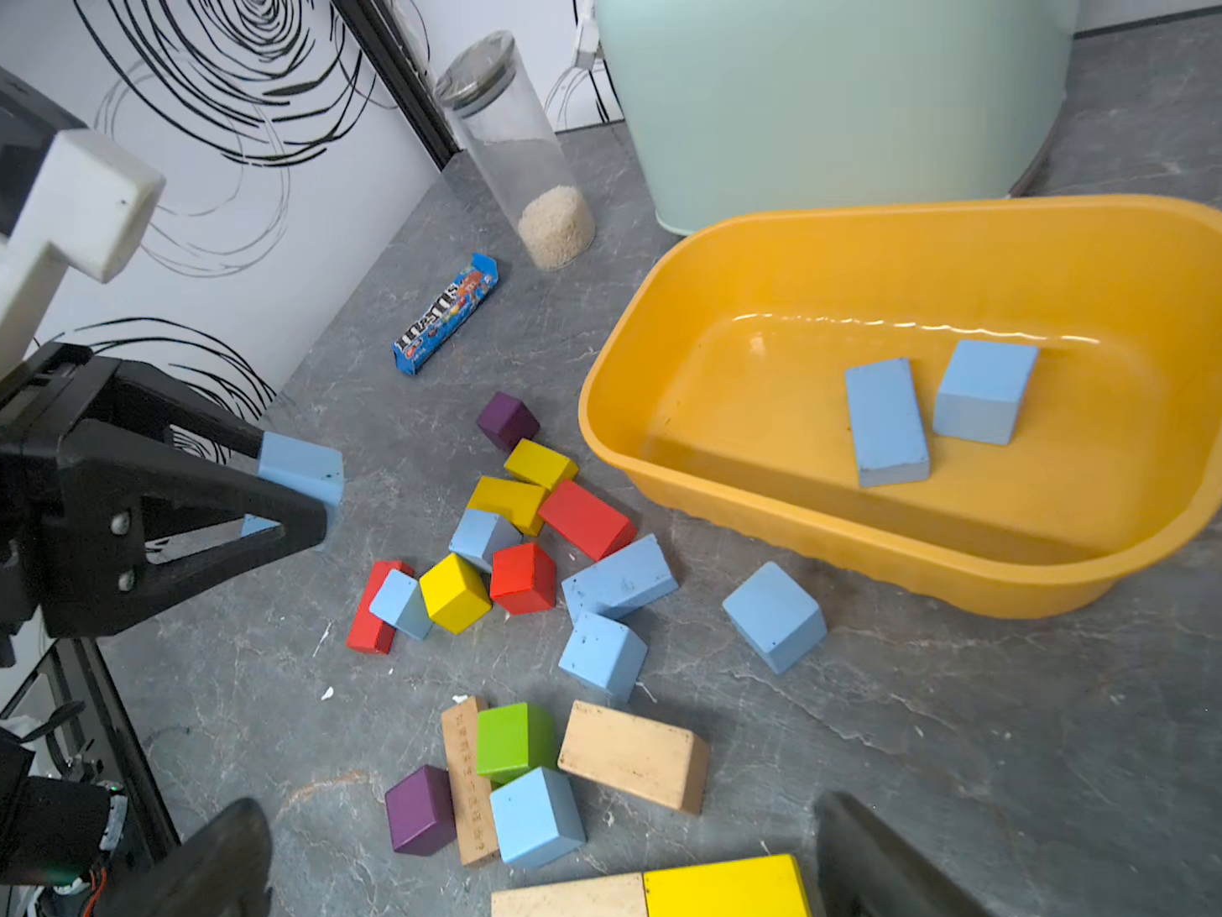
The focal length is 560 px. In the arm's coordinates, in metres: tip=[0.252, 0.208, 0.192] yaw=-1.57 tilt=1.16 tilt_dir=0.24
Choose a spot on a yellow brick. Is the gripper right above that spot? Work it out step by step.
Yellow brick: pixel (728, 911)
Going straight down, the gripper lands at: (751, 895)
Gap right in the picture ≈ -0.010 m
Gap up in the picture ≈ -0.004 m
Picture right, in the arm's axes = (cos(yaw), sin(yaw)) = (cos(-1.57), sin(-1.57)) = (0.001, -1.000)
Picture up, in the arm's axes = (-sin(yaw), cos(yaw)) = (1.000, 0.001)
Move = gap right × picture right + gap up × picture up = -0.010 × (0.001, -1.000) + (-0.004) × (1.000, 0.001) = (-0.004, 0.010) m
Target = tip + move = (0.252, 0.208) + (-0.004, 0.010) = (0.248, 0.218) m
Length of the move = √((-0.004)² + 0.010²) = 0.011 m
Lined up (within 0.02 m)? 0.011 < 0.02, so yes
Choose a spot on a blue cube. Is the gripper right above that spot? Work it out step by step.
Blue cube: pixel (532, 806)
Going straight down, the gripper lands at: (751, 895)
Gap right in the picture ≈ -0.088 m
Gap up in the picture ≈ 0.033 m
Picture right, in the arm's axes = (cos(yaw), sin(yaw)) = (cos(-1.57), sin(-1.57)) = (0.001, -1.000)
Picture up, in the arm's axes = (-sin(yaw), cos(yaw)) = (1.000, 0.001)
Move = gap right × picture right + gap up × picture up = -0.088 × (0.001, -1.000) + 0.033 × (1.000, 0.001) = (0.033, 0.088) m
Target = tip + move = (0.252, 0.208) + (0.033, 0.088) = (0.285, 0.296) m
Length of the move = √(0.033² + 0.088²) = 0.094 m
Lined up (within 0.02 m)? 0.094 ≥ 0.02, so no
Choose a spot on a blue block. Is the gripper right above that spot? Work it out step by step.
Blue block: pixel (772, 610)
Going straight down, the gripper lands at: (751, 895)
Gap right in the picture ≈ 0.032 m
Gap up in the picture ≈ 0.096 m
Picture right, in the arm's axes = (cos(yaw), sin(yaw)) = (cos(-1.57), sin(-1.57)) = (0.001, -1.000)
Picture up, in the arm's axes = (-sin(yaw), cos(yaw)) = (1.000, 0.001)
Move = gap right × picture right + gap up × picture up = 0.032 × (0.001, -1.000) + 0.096 × (1.000, 0.001) = (0.096, -0.032) m
Target = tip + move = (0.252, 0.208) + (0.096, -0.032) = (0.348, 0.176) m
Length of the move = √(0.096² + (-0.032)²) = 0.101 m
Lined up (within 0.02 m)? 0.101 ≥ 0.02, so no
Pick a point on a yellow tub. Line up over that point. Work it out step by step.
Yellow tub: pixel (1136, 285)
Going straight down, the gripper lands at: (751, 895)
Gap right in the picture ≈ 0.199 m
Gap up in the picture ≈ 0.191 m
Picture right, in the arm's axes = (cos(yaw), sin(yaw)) = (cos(-1.57), sin(-1.57)) = (0.001, -1.000)
Picture up, in the arm's axes = (-sin(yaw), cos(yaw)) = (1.000, 0.001)
Move = gap right × picture right + gap up × picture up = 0.199 × (0.001, -1.000) + 0.191 × (1.000, 0.001) = (0.191, -0.199) m
Target = tip + move = (0.252, 0.208) + (0.191, -0.199) = (0.443, 0.009) m
Length of the move = √(0.191² + (-0.199)²) = 0.276 m
Lined up to begin with (within 0.02 m)? 0.276 ≥ 0.02, so no
